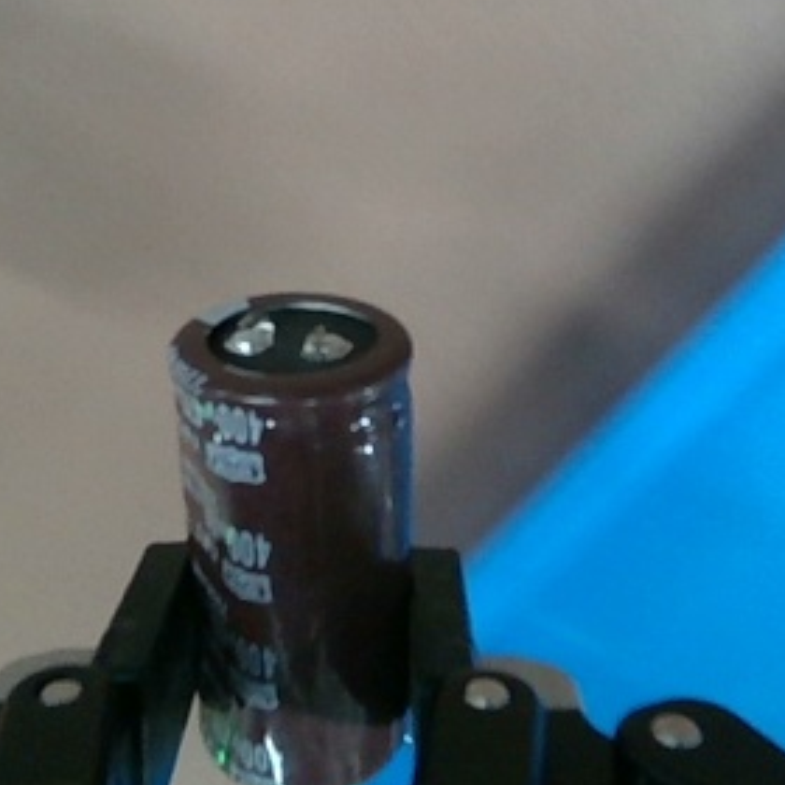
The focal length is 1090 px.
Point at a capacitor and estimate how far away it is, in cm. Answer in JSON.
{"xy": [292, 562], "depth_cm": 13.2}
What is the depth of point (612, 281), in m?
0.251
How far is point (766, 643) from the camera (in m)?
0.279
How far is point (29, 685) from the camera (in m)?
0.120
